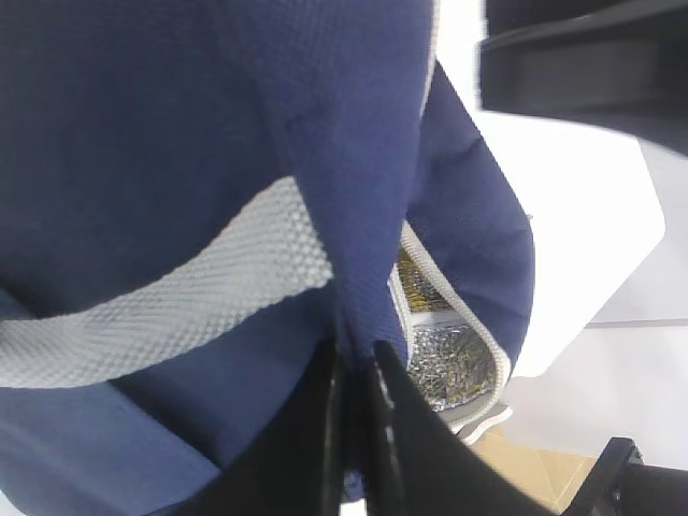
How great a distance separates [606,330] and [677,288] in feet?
0.60

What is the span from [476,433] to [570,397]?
1.117 ft

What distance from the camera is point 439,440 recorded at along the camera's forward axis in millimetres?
78

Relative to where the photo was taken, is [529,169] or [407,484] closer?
[407,484]

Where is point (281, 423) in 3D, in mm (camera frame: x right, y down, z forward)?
(-10, 29, 83)

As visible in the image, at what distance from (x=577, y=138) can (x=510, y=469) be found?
4.251ft

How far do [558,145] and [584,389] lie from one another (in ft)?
2.60

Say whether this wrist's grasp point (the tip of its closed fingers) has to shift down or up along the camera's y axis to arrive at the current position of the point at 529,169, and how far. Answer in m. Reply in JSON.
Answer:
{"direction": "up", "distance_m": 0.111}

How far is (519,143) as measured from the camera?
0.56 metres

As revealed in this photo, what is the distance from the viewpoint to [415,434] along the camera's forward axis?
79mm

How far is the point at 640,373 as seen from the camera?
1.06 m

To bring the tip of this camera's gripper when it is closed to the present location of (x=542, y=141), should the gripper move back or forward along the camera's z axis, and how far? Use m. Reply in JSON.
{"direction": "forward", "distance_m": 0.466}

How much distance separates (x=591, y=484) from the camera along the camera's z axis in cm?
59.1

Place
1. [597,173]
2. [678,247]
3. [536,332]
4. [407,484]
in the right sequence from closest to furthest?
[407,484], [536,332], [597,173], [678,247]

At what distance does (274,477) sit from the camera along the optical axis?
6.8 cm

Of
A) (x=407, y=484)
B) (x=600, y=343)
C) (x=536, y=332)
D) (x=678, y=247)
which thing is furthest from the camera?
(x=600, y=343)

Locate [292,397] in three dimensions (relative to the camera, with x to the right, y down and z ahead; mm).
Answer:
(-9, 27, 91)

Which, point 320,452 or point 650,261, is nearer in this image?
point 320,452

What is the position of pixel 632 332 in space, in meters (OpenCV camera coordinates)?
(0.546, 0.175, 1.010)

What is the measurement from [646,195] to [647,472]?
34.7 centimetres

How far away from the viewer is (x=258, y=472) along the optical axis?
0.229 feet

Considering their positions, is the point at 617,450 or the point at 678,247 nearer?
the point at 617,450

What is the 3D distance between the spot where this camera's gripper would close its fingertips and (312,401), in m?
0.03

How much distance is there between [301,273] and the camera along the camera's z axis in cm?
10.2

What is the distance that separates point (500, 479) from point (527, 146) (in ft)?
1.79

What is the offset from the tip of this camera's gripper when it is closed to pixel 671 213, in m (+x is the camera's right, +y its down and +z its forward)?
(0.503, -0.077, 0.704)

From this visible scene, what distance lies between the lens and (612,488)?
58.6 cm
